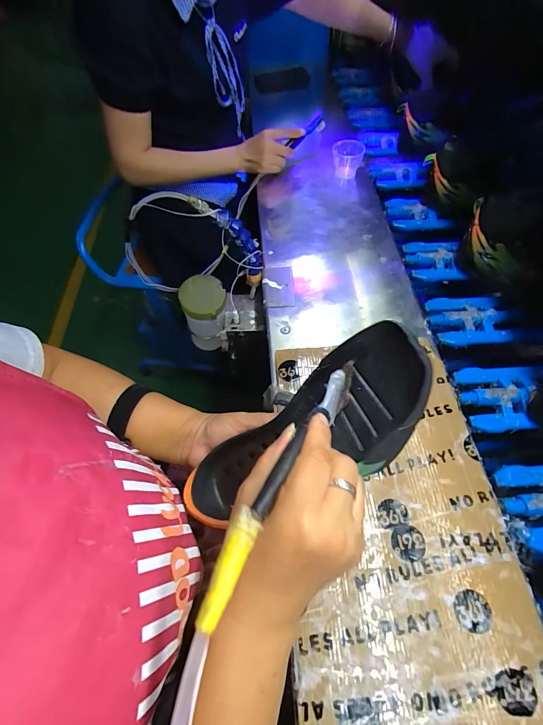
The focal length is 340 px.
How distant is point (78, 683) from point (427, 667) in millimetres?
299

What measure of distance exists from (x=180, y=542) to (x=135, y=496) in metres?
0.047

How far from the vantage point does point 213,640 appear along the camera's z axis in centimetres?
19.1

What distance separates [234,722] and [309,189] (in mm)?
741

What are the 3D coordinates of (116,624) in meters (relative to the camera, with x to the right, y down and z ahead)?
(-0.081, 0.136, 0.179)

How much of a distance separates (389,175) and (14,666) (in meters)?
0.902

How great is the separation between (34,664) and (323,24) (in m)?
1.041

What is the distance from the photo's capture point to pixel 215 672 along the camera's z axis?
189mm

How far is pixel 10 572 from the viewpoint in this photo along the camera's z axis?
0.156 meters

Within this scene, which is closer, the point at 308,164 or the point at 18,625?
the point at 18,625

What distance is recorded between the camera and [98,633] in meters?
0.171

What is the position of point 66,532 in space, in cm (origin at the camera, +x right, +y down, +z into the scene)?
(-10.9, 9.0, 18.2)

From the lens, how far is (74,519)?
18.8cm

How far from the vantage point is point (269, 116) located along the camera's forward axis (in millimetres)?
958

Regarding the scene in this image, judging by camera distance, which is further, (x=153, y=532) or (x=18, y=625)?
(x=153, y=532)

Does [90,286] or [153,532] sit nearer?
[153,532]

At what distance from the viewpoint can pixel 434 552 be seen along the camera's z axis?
35.0cm

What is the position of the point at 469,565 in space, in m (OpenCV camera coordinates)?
(0.199, 0.204, 0.343)

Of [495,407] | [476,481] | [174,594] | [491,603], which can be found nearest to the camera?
[174,594]

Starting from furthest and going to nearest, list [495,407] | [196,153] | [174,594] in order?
[196,153] > [495,407] > [174,594]

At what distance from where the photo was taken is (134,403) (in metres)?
0.353

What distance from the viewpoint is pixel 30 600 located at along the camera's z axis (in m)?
0.156

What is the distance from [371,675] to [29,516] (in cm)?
31.9
